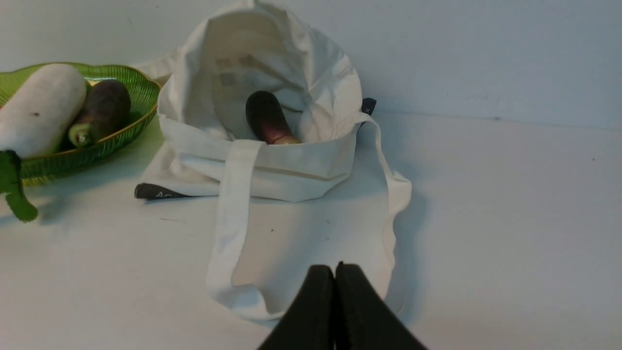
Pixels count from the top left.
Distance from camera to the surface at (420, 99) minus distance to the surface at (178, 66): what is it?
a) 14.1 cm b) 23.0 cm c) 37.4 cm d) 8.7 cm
a
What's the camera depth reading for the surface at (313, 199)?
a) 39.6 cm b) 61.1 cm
a
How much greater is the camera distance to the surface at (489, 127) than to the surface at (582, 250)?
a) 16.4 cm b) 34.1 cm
a
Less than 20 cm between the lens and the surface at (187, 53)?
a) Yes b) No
b
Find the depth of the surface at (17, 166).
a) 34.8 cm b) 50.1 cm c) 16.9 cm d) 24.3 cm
a
